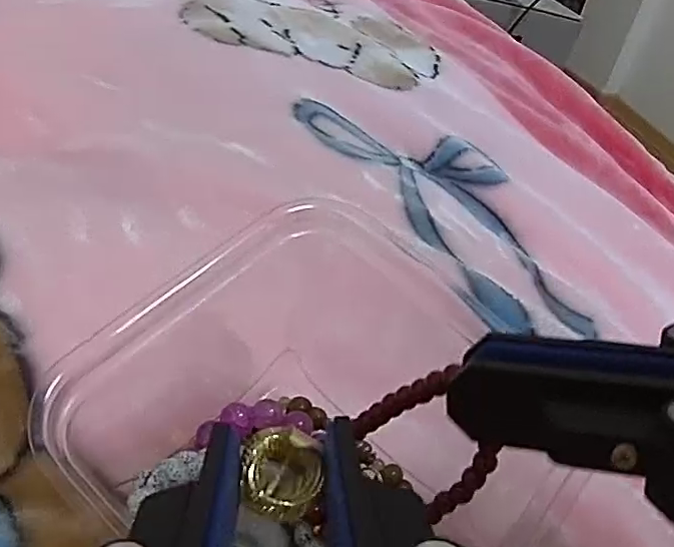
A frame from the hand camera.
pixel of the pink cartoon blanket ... column 98, row 104
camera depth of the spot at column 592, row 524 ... 20.2 centimetres
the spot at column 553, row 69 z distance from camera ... 57.7 centimetres
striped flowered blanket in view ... 0
